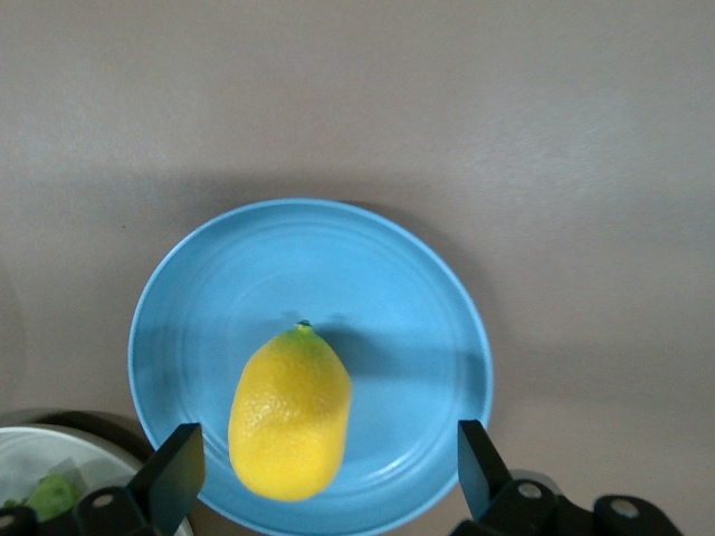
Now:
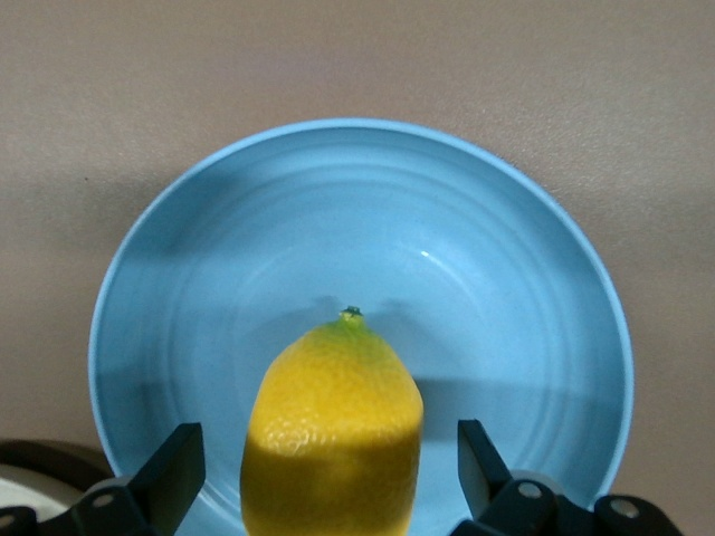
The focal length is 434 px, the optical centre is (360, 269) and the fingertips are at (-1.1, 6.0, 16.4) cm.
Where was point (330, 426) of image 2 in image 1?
[282, 396]
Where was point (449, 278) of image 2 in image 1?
[376, 298]
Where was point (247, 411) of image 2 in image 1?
[236, 389]
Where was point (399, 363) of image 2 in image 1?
[333, 357]
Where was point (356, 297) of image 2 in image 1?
[311, 312]
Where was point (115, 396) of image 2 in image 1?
[145, 380]
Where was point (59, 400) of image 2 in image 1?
[105, 381]
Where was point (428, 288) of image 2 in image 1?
[361, 305]
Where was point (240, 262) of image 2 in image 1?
[232, 287]
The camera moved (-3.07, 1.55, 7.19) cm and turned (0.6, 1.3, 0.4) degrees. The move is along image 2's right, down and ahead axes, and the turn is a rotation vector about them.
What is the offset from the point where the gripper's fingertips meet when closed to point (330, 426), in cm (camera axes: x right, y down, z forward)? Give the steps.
Same point in image 1: (282, 396)
Lens distortion: small
Without the rotation = (282, 396) rotated by (-0.6, -1.3, -0.4) degrees = (272, 402)
Shift in x = 272 - 330 = -58 px
Pixels from centre = 272 - 360 = -88 px
Depth = (focal length * move right - pixels from centre * move ahead) / shift = (434 * (-3.07) - (-88) * 7.19) / (-58) = (-1332.38 - (-632.72)) / (-58) = -699.66 / (-58) = 12.1 cm
Right of the camera = (x - centre x) * depth / focal length = (330 - 360) * 12.1 / 434 = -0.8 cm
Down from the camera = (y - centre y) * depth / focal length = (426 - 269) * 12.1 / 434 = 4.4 cm
Offset = (right, down, depth) - fingertips = (-0.8, 4.4, 12.1) - (-1.1, 6.0, 16.4) = (0.3, -1.6, -4.3) cm
Between the fingers? no
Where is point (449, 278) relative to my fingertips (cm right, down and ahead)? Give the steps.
Same point in image 1: (376, 298)
Lens distortion: small
Without the rotation = (376, 298) rotated by (-0.6, -1.3, -0.4) degrees = (366, 302)
Shift in x = 366 - 449 = -83 px
Pixels from centre = 366 - 360 = 6 px
Depth = (focal length * move right - pixels from centre * move ahead) / shift = (434 * (-3.07) - 6 * 7.19) / (-83) = (-1332.38 - 43.14) / (-83) = -1375.52 / (-83) = 16.6 cm
Right of the camera = (x - centre x) * depth / focal length = (449 - 360) * 16.6 / 434 = 3.4 cm
Down from the camera = (y - centre y) * depth / focal length = (278 - 269) * 16.6 / 434 = 0.3 cm
Offset = (right, down, depth) - fingertips = (3.4, 0.3, 16.6) - (-1.1, 6.0, 16.4) = (4.5, -5.7, 0.2) cm
Between the fingers? no
